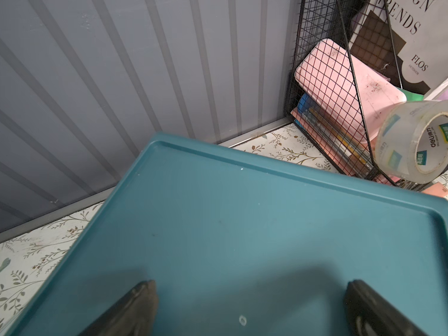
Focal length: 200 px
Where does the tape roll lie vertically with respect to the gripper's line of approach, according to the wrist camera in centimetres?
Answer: up 1.9 cm
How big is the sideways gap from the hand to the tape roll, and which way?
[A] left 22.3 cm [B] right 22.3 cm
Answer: B
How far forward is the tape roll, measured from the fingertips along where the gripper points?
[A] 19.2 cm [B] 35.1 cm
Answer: A
